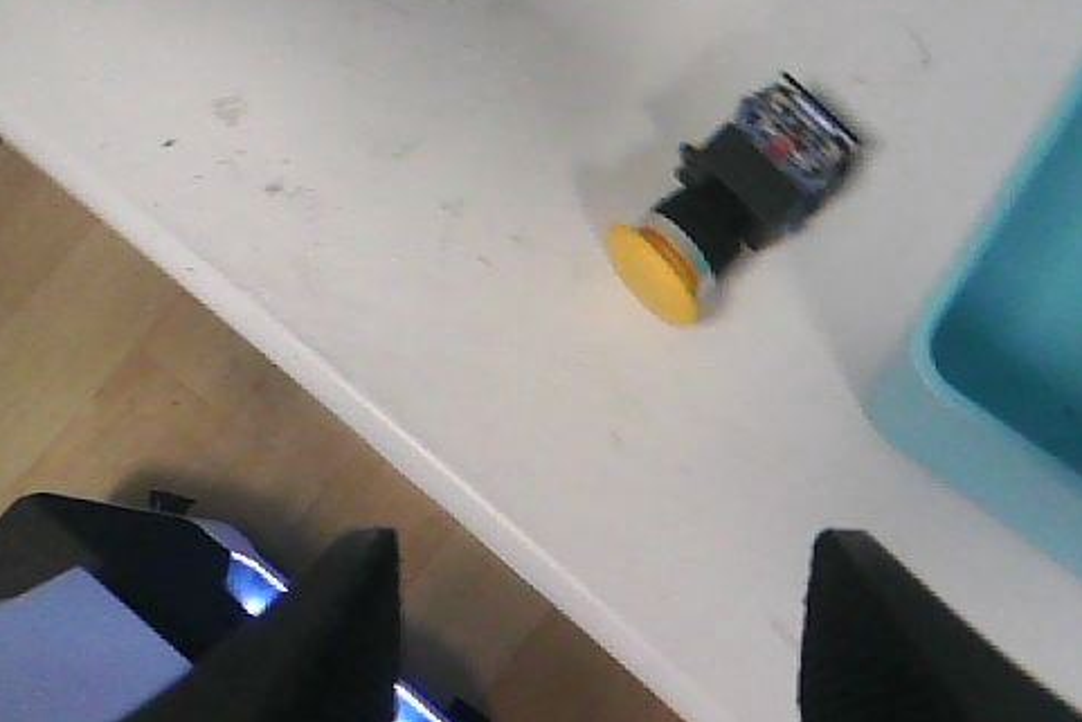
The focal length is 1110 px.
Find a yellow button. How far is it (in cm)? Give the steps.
Position in the image: (648, 262)
Edges: (611, 227), (700, 316)
Size in pixels = √((700 − 611)² + (316 − 227)²) = 126 px
Physical size ≈ 3.7 cm
Distance from the camera = focal length × physical size ÷ size in pixels = 1110 × 3.7 ÷ 126 = 32.6 cm
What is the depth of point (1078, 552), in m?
0.294
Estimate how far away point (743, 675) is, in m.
0.327
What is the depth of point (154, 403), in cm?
105.3
